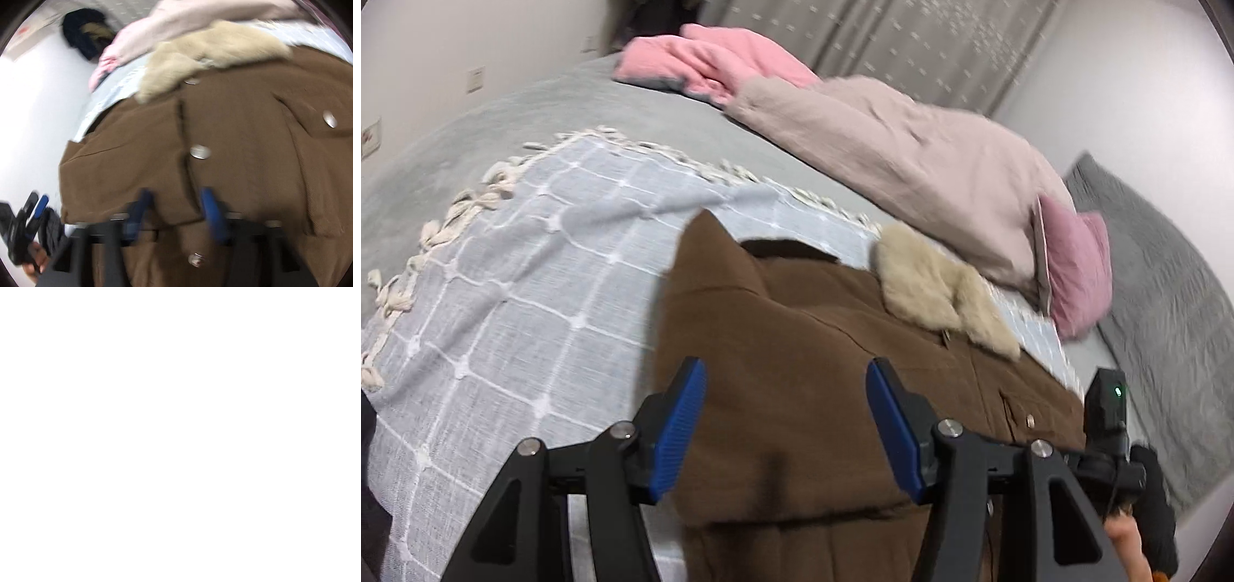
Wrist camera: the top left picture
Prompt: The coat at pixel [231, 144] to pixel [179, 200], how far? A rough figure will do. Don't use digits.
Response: Seven centimetres

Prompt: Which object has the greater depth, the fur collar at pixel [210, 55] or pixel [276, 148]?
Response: The fur collar at pixel [210, 55]

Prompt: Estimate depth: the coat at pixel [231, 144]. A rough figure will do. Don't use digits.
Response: Eleven centimetres

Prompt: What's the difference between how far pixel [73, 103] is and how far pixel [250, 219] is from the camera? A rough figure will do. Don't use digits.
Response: One hundred two centimetres

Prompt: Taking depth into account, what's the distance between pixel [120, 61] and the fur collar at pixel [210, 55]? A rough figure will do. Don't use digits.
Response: Fifty-four centimetres

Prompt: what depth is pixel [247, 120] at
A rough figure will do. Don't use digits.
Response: Eleven centimetres

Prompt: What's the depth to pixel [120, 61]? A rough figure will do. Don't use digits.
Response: Forty-nine centimetres

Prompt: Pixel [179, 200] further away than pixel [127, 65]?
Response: Nope

